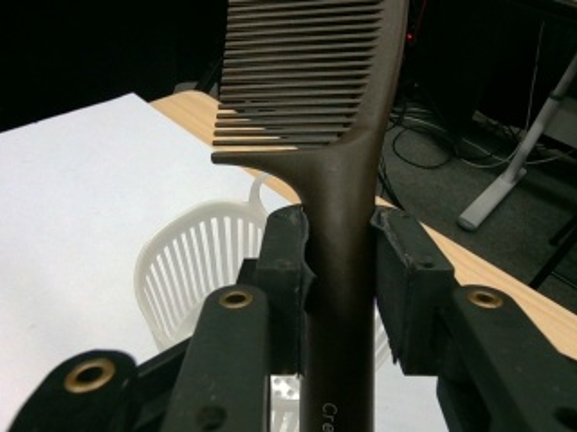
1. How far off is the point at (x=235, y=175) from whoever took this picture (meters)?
about 0.415 m
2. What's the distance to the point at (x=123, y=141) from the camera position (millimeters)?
about 440 mm
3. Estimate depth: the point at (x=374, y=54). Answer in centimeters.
about 9.3 cm
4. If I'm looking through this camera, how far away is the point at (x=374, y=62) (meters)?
about 0.093 m
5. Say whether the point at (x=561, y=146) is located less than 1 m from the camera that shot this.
no
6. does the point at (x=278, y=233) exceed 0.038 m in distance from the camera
yes
